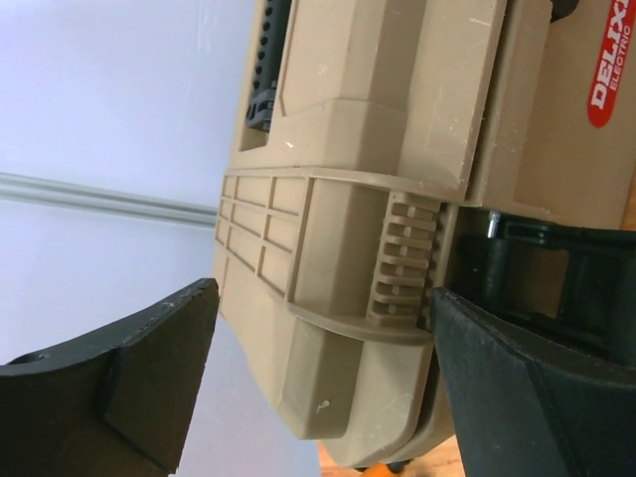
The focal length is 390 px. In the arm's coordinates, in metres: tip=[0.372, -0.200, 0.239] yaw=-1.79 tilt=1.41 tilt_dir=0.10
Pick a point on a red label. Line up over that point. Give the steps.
Red label: pixel (619, 29)
Where the gripper would land: (349, 294)
Offset right in the picture ≈ 0.064 m
Offset up in the picture ≈ 0.149 m
Picture right, in the arm's axes = (cos(yaw), sin(yaw)) = (cos(-1.79), sin(-1.79)) = (-0.217, -0.976)
Picture up, in the arm's axes = (-sin(yaw), cos(yaw)) = (0.976, -0.217)
Move = offset right * picture right + offset up * picture up = 0.064 * (-0.217, -0.976) + 0.149 * (0.976, -0.217) = (0.132, -0.095) m
Target = tip + move = (0.372, -0.200) + (0.132, -0.095) = (0.504, -0.295) m
Length of the move = sqrt(0.132^2 + (-0.095)^2) = 0.163 m
Lined up to begin with (within 0.02 m)? 0.163 >= 0.02, so no
